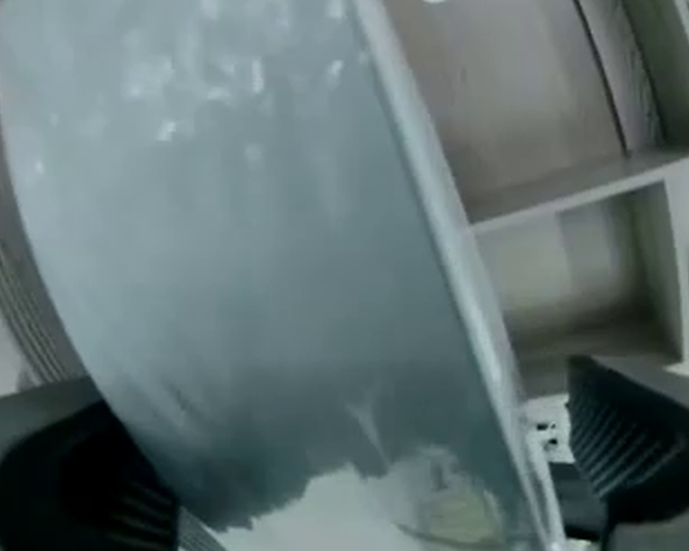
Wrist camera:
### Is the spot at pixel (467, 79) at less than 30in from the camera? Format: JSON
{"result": true}

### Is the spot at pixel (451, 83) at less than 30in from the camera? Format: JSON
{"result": true}

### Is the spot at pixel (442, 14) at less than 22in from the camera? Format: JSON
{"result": true}

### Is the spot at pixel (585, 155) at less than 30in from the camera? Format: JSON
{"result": true}

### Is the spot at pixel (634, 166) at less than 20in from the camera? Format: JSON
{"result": true}

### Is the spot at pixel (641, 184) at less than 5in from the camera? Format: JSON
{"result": false}

